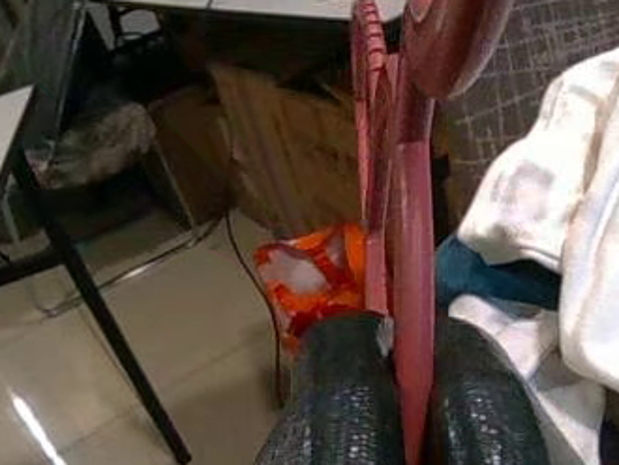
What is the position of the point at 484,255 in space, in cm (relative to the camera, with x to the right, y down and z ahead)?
(7.2, 1.0, 31.0)

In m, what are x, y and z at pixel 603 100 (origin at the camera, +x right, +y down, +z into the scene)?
(0.124, -0.056, 0.322)

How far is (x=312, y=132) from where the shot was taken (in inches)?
52.45

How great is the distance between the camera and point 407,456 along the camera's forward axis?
7.3 centimetres

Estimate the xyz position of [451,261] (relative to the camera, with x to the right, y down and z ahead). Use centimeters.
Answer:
(6.0, 1.3, 32.5)

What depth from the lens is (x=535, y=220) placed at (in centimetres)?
28.6

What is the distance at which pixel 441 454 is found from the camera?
6.7 cm

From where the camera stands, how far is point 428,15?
71 millimetres

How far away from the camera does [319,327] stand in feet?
0.279

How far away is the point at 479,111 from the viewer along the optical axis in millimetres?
573

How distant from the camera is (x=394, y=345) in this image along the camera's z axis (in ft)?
0.258

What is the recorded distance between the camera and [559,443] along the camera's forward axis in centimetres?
6.7
